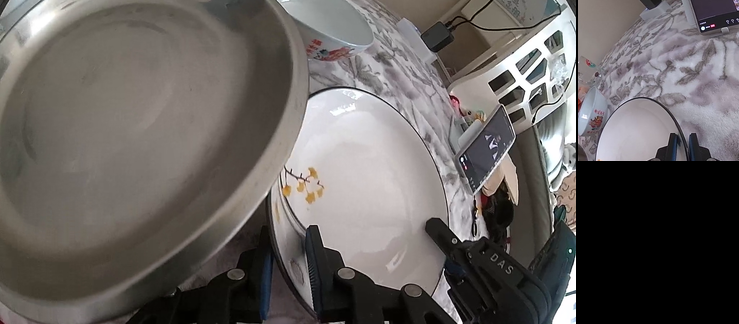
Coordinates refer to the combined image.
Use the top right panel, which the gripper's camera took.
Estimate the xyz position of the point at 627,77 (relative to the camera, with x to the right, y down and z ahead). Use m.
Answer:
(-0.069, -0.009, 0.279)

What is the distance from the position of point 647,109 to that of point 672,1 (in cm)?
40.1

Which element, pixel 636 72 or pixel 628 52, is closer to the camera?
pixel 636 72

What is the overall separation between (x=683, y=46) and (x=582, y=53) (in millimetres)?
553

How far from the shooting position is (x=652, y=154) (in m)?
0.137

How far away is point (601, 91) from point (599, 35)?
0.328 m

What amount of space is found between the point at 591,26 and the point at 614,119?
513 mm

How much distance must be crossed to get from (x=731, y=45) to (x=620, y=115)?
188mm

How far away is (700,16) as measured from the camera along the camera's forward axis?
0.168 m

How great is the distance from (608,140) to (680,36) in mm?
221

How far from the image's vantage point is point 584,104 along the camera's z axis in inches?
11.31

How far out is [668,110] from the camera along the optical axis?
126 millimetres

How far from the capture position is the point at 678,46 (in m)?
0.211

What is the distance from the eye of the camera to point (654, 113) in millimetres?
150

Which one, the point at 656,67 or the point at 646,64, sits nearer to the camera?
the point at 656,67

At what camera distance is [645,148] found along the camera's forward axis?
0.484ft

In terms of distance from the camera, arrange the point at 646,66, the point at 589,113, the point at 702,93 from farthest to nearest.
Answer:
the point at 589,113, the point at 646,66, the point at 702,93

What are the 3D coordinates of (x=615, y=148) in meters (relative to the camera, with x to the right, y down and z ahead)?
(-0.076, 0.107, 0.182)

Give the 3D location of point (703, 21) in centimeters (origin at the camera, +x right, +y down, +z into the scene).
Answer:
(6.1, -8.9, 16.6)

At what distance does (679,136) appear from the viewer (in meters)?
0.104

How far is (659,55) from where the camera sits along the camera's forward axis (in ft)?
0.772

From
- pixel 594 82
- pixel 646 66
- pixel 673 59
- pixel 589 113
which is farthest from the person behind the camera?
pixel 594 82
